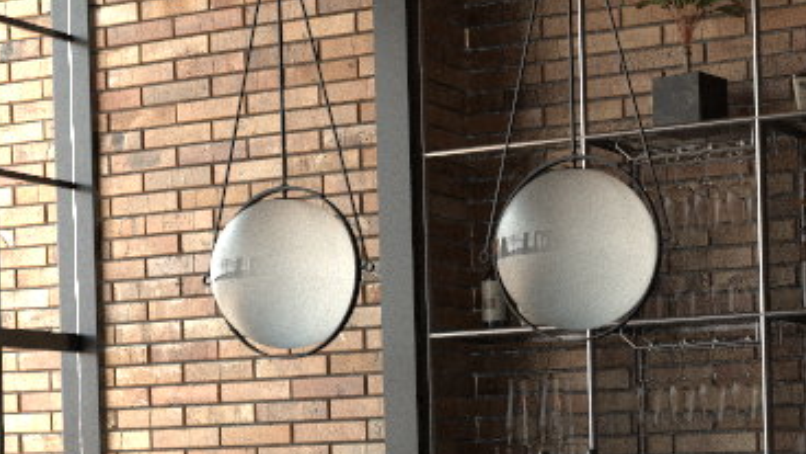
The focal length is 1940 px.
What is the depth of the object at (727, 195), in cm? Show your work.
Edges: (728, 150), (731, 232)
Real span ~ 25.0 cm
Span in pixels = sqrt((731 - 728)**2 + (232 - 150)**2) = 82 px
Distance = focal length * real span / span in pixels = 1940 * 25.0 / 82 = 591.5 cm
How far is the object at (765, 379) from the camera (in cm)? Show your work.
Edges: (758, 343), (758, 417)
Real span ~ 22.5 cm
Span in pixels = 417 - 343 = 74 px
Distance = focal length * real span / span in pixels = 1940 * 22.5 / 74 = 589.9 cm
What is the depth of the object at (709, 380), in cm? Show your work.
Edges: (714, 340), (700, 419)
Real span ~ 24.5 cm
Span in pixels = sqrt((714 - 700)**2 + (419 - 340)**2) = 80 px
Distance = focal length * real span / span in pixels = 1940 * 24.5 / 80 = 594.1 cm
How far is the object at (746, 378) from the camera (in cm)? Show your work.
Edges: (750, 333), (744, 418)
Real span ~ 25.1 cm
Span in pixels = sqrt((750 - 744)**2 + (418 - 333)**2) = 85 px
Distance = focal length * real span / span in pixels = 1940 * 25.1 / 85 = 572.9 cm
